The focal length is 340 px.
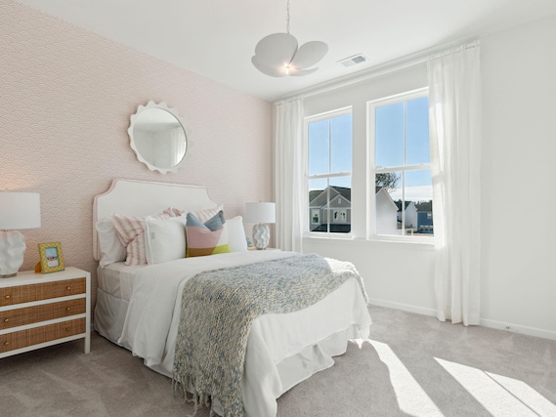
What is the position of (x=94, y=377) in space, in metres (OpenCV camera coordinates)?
(-1.21, 1.11, 2.20)

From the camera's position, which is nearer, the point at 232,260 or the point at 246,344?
the point at 246,344

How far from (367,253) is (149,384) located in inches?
109

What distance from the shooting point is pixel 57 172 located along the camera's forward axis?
2.91m

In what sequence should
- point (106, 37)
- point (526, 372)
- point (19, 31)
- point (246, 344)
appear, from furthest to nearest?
point (106, 37) → point (19, 31) → point (526, 372) → point (246, 344)

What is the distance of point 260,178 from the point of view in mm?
4897

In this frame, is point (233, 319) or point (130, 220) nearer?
point (233, 319)

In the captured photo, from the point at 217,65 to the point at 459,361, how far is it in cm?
365

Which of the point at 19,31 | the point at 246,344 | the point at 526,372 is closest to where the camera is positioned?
the point at 246,344

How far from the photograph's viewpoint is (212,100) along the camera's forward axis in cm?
422

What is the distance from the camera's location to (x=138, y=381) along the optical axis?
215 cm

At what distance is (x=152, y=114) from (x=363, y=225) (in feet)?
8.94

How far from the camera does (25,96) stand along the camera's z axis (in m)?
2.73

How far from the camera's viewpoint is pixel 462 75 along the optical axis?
3264 mm

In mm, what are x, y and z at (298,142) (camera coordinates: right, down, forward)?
(286, -930, 4708)

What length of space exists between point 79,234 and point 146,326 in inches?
53.3

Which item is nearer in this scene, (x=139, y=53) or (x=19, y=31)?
(x=19, y=31)

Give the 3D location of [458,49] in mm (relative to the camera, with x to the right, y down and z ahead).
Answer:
(1764, -1555, 3291)

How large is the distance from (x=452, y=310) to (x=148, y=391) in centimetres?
276

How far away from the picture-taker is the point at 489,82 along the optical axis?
3.20m

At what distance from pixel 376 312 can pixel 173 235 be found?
7.62ft

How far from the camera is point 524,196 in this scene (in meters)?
3.02

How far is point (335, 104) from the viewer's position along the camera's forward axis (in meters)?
4.39
